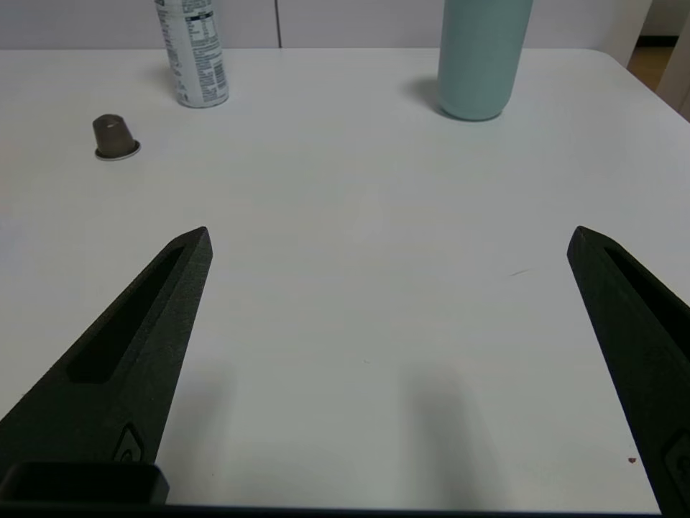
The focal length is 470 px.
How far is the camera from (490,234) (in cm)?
30.2

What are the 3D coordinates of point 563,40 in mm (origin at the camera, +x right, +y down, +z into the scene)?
(266, -265, 563)

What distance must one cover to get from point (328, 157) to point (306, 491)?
26.2 centimetres

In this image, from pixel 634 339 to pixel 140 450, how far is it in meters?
0.092

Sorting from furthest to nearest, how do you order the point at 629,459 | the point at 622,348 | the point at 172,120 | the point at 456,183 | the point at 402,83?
the point at 402,83 → the point at 172,120 → the point at 456,183 → the point at 629,459 → the point at 622,348

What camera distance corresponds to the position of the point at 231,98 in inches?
18.62

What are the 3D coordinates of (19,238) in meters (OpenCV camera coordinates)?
(-0.215, -0.013, 0.307)

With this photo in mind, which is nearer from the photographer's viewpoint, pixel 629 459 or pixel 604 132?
pixel 629 459

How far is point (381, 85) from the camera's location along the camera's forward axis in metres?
0.490

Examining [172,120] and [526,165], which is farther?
[172,120]

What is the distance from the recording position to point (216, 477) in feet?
0.616

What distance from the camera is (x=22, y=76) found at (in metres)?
0.532

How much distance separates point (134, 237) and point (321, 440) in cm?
19.0

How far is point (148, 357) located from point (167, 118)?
41.1 cm

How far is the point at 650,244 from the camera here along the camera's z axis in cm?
29.2

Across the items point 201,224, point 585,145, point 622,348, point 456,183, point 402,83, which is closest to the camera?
point 622,348

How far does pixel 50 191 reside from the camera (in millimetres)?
349

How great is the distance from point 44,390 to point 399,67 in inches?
20.75

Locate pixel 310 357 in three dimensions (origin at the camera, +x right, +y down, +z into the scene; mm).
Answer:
(-17, 49, 231)

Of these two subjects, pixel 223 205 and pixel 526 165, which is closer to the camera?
pixel 223 205

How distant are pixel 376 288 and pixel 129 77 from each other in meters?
0.426

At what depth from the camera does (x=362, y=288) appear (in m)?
0.267

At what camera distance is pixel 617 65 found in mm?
526
